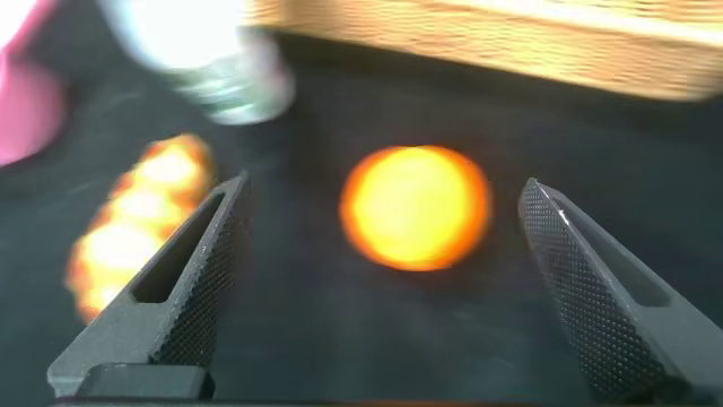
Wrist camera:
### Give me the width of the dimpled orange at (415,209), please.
For the dimpled orange at (415,209), the width is 6.7 centimeters.

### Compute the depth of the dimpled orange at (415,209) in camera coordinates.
The estimated depth of the dimpled orange at (415,209) from the camera is 18.6 centimeters.

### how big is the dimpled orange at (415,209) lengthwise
The span of the dimpled orange at (415,209) along its longest direction is 10.3 centimeters.

